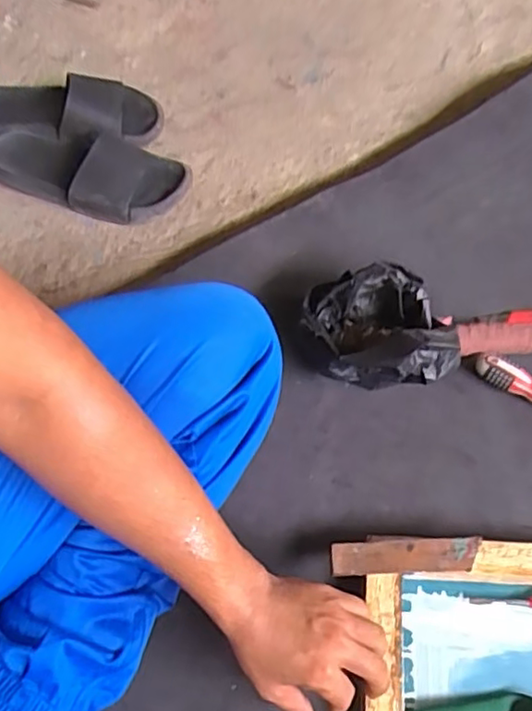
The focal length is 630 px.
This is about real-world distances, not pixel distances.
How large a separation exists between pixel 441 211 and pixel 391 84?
11.05 inches

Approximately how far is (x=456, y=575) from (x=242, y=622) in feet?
0.812

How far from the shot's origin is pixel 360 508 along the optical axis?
661 millimetres

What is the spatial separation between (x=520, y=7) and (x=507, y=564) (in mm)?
946

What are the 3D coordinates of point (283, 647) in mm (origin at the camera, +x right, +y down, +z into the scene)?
(13, 233, 483)

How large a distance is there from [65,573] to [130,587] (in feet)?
0.192

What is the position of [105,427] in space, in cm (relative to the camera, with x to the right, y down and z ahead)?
(-10.6, 4.9, 42.3)

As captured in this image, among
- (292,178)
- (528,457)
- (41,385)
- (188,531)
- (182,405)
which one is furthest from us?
(292,178)

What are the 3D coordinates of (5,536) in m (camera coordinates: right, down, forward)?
(-0.207, 0.145, 0.503)

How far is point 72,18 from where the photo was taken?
102.9 cm

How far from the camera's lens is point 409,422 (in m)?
0.705

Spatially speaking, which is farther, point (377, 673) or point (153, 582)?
point (153, 582)

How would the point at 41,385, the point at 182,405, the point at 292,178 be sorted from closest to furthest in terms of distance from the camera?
the point at 41,385, the point at 182,405, the point at 292,178

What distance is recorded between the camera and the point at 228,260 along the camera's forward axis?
80.7 cm

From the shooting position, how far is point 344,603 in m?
0.519

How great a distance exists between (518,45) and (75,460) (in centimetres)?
103.9

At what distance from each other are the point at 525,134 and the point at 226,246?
1.547 feet

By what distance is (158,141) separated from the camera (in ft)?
3.027

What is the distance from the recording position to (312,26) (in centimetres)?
104.6

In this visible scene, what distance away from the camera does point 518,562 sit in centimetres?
59.3

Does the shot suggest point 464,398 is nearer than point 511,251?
Yes

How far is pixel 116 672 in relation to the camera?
541mm
